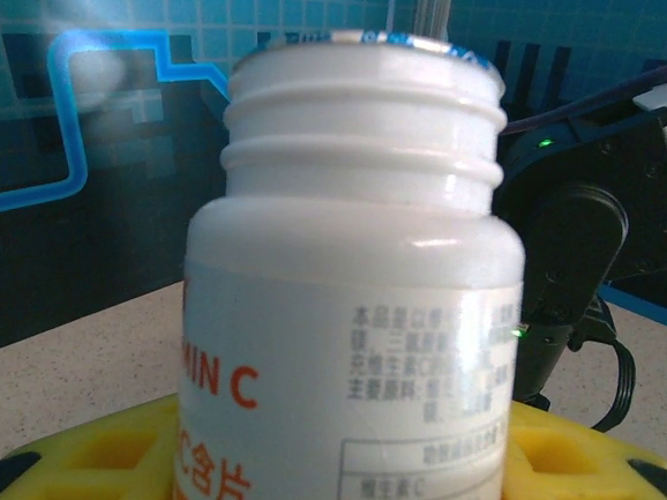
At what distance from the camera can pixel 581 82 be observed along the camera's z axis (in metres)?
0.607

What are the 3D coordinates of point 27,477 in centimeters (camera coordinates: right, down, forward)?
(-3.9, 2.9, 5.6)

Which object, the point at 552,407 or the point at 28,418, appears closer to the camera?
the point at 28,418

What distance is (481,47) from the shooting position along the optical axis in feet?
2.221

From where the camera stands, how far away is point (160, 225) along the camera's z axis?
531mm

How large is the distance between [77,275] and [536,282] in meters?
0.465

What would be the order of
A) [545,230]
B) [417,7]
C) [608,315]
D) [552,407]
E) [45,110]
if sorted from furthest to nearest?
[417,7] → [552,407] → [45,110] → [608,315] → [545,230]

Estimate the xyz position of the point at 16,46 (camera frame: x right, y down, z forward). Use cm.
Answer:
(-27.0, -17.3, 37.0)

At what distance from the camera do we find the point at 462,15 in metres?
0.691

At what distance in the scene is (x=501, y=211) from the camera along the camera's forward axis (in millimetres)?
185

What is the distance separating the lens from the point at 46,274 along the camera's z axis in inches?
17.86

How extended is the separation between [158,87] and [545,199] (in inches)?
16.89

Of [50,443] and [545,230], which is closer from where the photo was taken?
[50,443]

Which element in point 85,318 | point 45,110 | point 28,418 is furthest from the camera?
point 85,318

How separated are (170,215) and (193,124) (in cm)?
11.2

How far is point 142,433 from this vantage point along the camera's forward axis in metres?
0.069

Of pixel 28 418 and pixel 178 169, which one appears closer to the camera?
pixel 28 418

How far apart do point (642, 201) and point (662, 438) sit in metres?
0.356

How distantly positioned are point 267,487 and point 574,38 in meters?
0.709

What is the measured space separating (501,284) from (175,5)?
0.507 metres

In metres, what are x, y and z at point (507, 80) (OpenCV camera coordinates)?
(0.260, -0.254, 0.674)

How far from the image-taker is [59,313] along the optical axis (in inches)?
18.80

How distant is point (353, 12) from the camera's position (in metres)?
0.623
